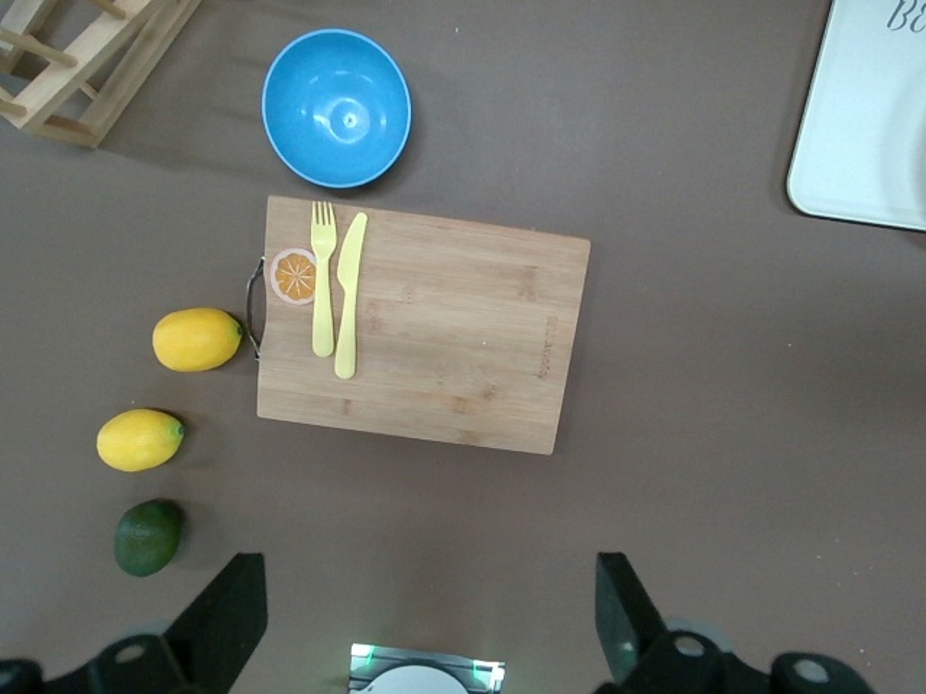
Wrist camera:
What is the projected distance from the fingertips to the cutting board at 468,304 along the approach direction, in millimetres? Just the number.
432
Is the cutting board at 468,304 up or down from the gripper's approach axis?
up
